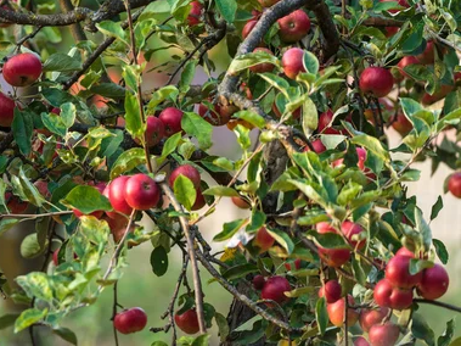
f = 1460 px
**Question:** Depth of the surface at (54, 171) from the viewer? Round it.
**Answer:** 256 cm

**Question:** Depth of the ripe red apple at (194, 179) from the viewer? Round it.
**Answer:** 225 cm

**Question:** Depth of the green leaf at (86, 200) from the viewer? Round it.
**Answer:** 218 cm

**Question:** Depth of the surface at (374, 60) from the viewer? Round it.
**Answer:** 265 cm

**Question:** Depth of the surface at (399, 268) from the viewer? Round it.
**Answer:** 208 cm

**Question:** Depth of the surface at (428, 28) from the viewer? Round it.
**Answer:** 255 cm

